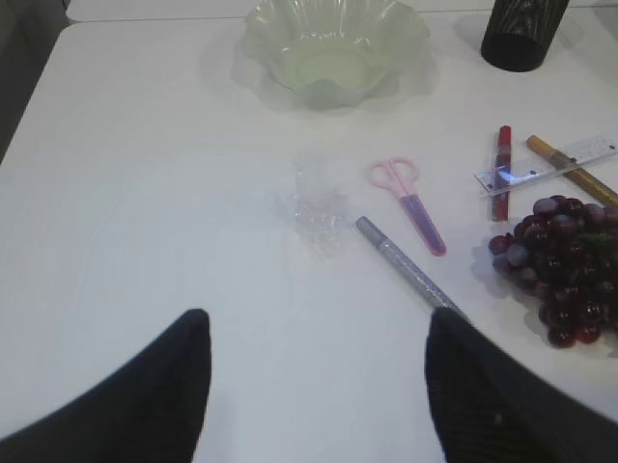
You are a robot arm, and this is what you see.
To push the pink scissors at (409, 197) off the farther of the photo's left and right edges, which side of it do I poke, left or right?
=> right
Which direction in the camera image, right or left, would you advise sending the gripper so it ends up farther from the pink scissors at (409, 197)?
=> left
